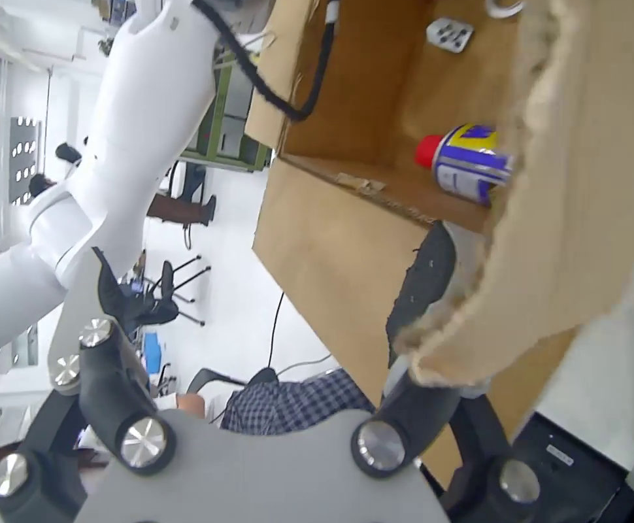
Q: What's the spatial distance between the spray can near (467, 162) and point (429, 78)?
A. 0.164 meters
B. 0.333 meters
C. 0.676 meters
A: A.
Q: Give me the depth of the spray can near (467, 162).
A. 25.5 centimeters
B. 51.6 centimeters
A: A.
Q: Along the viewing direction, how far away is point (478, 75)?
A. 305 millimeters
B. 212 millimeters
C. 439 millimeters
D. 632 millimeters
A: A.
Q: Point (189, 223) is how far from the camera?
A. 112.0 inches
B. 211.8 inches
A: A.
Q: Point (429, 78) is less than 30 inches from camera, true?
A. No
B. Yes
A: B.
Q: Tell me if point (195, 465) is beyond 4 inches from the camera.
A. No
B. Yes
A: A.
